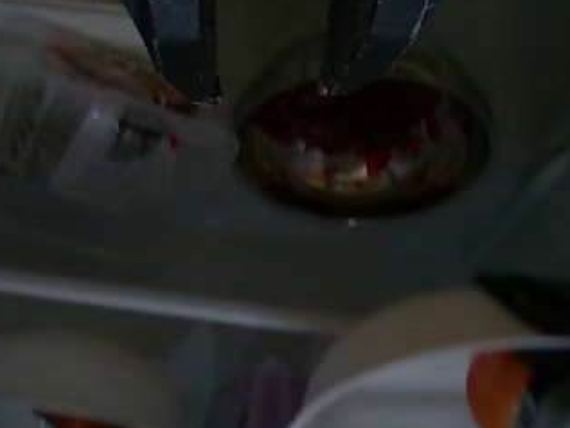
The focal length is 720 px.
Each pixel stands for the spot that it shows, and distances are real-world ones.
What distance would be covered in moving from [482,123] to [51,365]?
29.7 cm

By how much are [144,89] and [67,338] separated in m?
0.157

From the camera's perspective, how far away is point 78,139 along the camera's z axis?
455mm

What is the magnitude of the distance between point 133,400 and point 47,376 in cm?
4.8

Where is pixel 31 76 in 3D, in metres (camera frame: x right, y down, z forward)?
(-0.161, -0.087, 0.434)

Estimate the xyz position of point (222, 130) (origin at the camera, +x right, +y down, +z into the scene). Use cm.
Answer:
(-4.0, -5.1, 43.9)

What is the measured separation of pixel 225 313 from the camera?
362mm

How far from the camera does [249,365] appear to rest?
411 millimetres

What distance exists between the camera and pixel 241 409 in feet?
1.330

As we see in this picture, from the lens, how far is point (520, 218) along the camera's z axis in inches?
24.03

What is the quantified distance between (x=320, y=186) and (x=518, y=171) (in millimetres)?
180

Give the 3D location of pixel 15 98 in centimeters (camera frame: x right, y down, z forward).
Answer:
(-17.8, -7.6, 45.0)

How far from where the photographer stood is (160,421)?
38.1 cm

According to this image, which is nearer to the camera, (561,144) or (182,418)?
(182,418)

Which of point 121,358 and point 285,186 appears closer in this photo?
point 121,358

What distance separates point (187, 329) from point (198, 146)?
0.399 ft

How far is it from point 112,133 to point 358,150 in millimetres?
180

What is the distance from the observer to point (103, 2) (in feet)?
1.353

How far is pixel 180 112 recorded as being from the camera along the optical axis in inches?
17.06

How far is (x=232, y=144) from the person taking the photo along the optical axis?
44.6 centimetres
